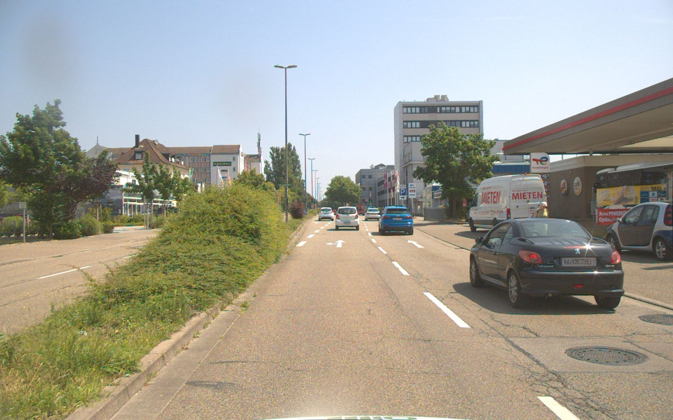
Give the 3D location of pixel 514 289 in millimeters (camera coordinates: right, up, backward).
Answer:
(2798, -1286, -9160)

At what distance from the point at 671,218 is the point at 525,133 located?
931 inches

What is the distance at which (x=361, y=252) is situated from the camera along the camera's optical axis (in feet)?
62.8

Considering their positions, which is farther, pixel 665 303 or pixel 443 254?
pixel 443 254

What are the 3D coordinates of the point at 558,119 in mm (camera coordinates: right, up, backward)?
(12167, 4644, -31791)

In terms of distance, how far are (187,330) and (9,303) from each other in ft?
17.4

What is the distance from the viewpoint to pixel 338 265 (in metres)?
14.9

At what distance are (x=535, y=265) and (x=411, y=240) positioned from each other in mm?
17631

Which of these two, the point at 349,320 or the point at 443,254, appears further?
the point at 443,254

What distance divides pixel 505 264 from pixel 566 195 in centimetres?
3723

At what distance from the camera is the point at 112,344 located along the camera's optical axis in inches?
190

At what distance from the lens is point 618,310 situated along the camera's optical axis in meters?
8.50

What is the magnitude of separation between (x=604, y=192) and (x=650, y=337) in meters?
19.9

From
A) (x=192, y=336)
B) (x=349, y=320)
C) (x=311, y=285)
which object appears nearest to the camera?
(x=192, y=336)

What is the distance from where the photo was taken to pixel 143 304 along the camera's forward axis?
21.7 ft

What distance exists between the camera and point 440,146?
47002 millimetres

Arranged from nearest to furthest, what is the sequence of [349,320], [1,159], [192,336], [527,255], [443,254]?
[192,336] → [349,320] → [527,255] → [443,254] → [1,159]

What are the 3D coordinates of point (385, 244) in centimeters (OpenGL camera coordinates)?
(179, -150, -2333)

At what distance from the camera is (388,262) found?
51.9 ft

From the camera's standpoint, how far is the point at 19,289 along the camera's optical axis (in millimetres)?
12008

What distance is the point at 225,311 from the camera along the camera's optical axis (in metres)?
8.30

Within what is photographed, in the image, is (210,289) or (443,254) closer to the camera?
(210,289)

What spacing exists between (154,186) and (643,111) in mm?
34803
